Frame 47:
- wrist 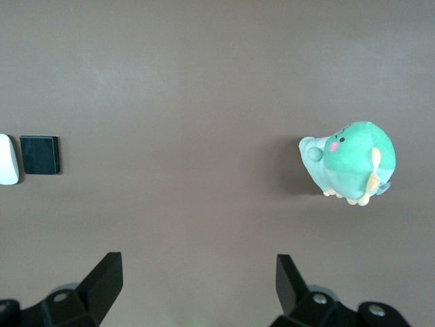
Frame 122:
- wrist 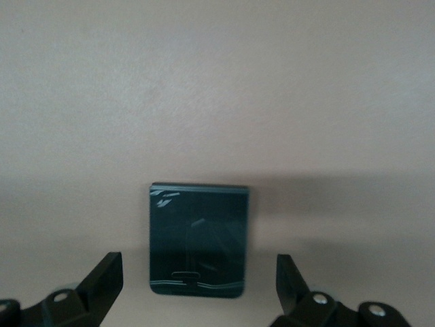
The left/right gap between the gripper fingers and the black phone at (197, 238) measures 4 millimeters left.
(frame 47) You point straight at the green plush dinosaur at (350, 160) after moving 213 millimeters right and 38 millimeters up.
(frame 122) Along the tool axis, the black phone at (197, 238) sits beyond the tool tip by 29 millimeters.
